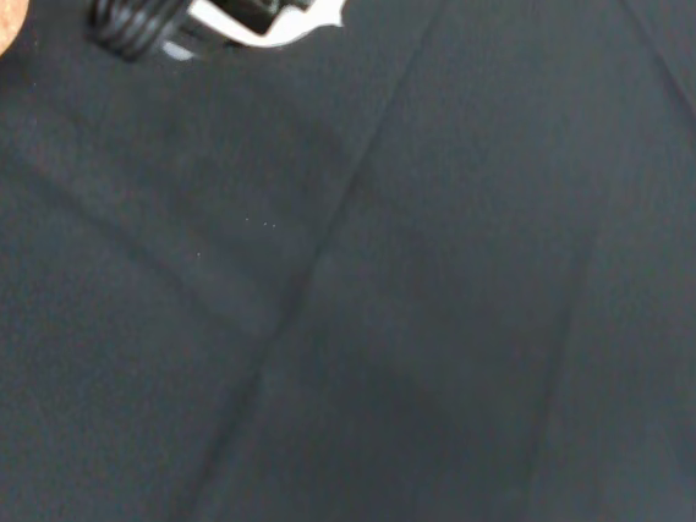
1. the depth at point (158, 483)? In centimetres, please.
Approx. 31.4 cm.
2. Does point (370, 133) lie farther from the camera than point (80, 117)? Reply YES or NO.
YES.
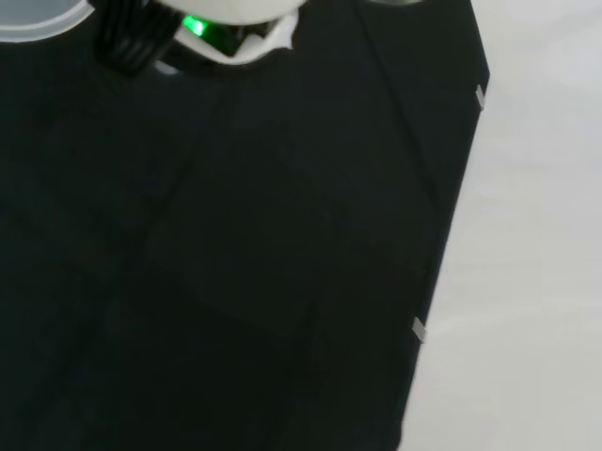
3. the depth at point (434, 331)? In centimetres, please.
Approx. 79.8 cm.
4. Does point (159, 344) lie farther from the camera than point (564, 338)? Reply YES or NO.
NO.
